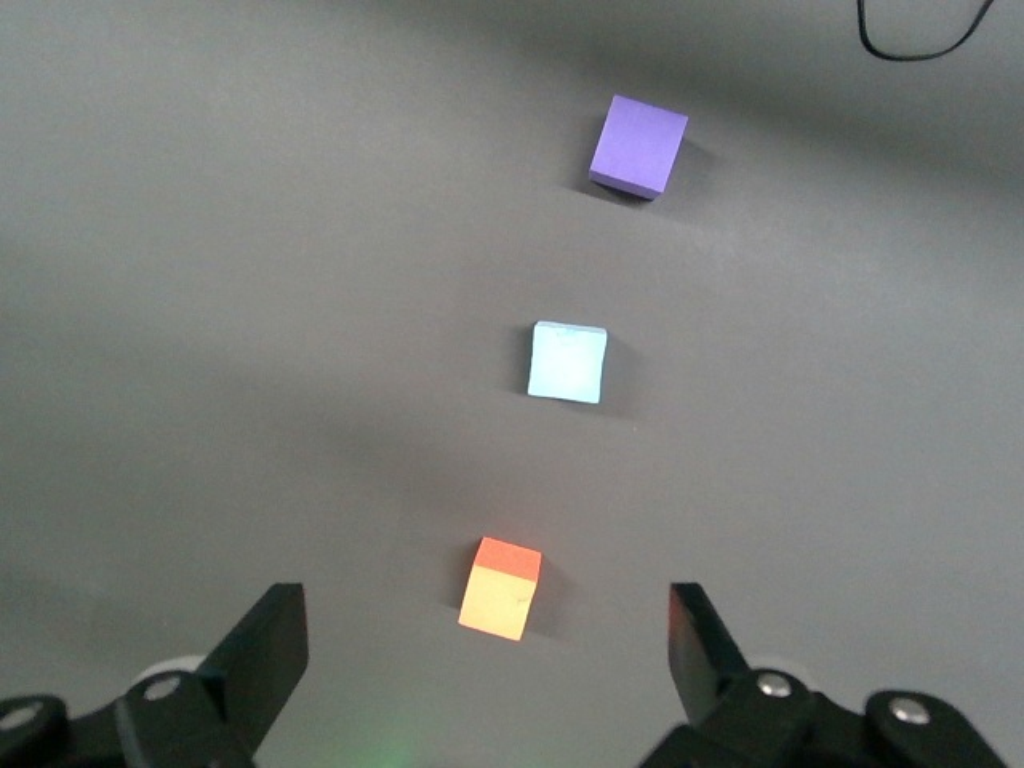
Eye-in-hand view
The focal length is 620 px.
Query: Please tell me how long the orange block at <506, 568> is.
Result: In the real world, the longest dimension of the orange block at <506, 568> is about 3.3 inches.
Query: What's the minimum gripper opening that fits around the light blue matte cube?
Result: For the light blue matte cube, the width is 2.4 inches.
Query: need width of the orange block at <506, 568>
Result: The width across the orange block at <506, 568> works out to 2.3 inches.
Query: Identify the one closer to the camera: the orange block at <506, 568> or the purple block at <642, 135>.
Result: Out of the orange block at <506, 568> and the purple block at <642, 135>, closest to the camera is the purple block.
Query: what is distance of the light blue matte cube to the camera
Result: Measured from the camera, the light blue matte cube is 21.1 inches away.
